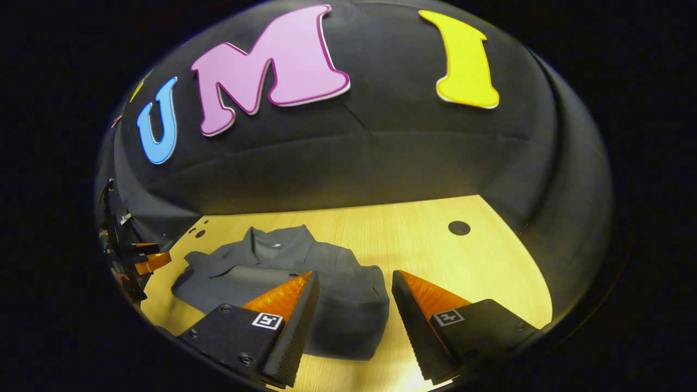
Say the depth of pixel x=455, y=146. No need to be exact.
32 centimetres
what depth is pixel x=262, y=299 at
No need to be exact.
9 centimetres
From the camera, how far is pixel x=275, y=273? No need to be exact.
30 centimetres
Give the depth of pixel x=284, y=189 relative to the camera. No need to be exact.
45 centimetres
